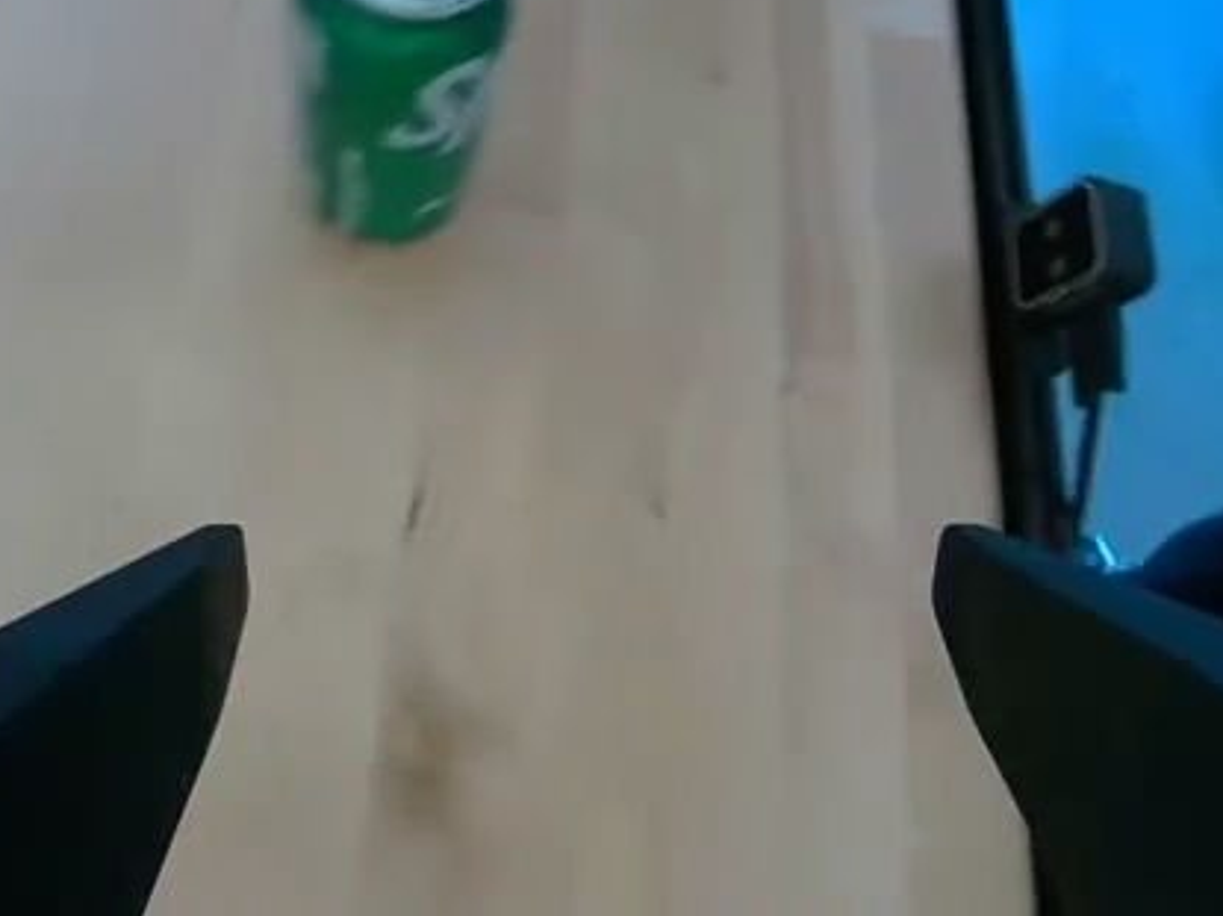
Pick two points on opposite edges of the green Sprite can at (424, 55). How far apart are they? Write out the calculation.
True size ≈ 6.2 cm
Opposite edges: (296, 55), (499, 55)
Apparent size = 499 - 296 = 203 px
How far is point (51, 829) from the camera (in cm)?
7.0
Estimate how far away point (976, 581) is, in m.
0.097
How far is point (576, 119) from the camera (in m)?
0.401
